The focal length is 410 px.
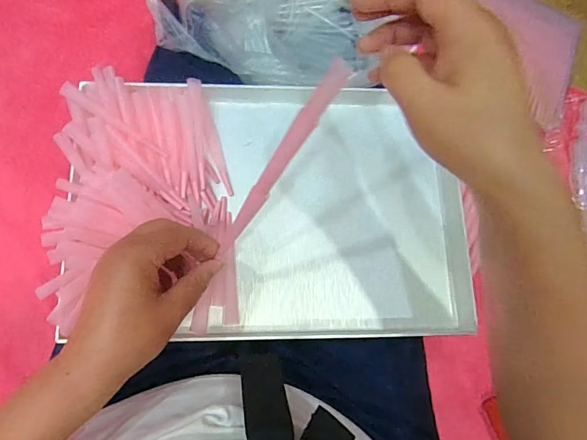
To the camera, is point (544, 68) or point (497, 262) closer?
point (497, 262)

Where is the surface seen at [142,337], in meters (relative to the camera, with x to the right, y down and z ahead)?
(-0.100, 0.078, 0.262)

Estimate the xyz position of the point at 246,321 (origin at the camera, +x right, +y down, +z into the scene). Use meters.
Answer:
(-0.046, 0.098, 0.388)

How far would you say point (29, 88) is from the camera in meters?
0.52

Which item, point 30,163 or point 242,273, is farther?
point 30,163

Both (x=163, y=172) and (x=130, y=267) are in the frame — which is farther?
(x=163, y=172)

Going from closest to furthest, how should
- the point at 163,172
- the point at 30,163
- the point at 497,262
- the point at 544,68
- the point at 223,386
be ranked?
the point at 497,262
the point at 223,386
the point at 163,172
the point at 30,163
the point at 544,68

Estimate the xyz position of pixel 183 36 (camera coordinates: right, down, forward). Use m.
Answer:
(-0.120, -0.199, 0.431)

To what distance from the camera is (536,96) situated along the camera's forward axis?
644 mm

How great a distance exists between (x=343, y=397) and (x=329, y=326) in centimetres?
6.5

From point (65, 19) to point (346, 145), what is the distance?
0.43 meters

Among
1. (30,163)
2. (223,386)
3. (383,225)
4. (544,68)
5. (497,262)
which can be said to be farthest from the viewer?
(544,68)

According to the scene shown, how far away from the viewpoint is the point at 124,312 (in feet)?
0.84

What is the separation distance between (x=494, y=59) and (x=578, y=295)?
13.7 centimetres

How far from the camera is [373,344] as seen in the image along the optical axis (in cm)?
40.3

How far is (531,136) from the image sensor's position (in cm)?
22.9

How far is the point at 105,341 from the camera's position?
251 millimetres

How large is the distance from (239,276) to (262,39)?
0.27 m

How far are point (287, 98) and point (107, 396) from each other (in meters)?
0.32

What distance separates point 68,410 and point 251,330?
177 mm

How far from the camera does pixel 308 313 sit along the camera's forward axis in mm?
400

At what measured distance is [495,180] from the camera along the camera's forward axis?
23.5cm

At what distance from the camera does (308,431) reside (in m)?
0.28
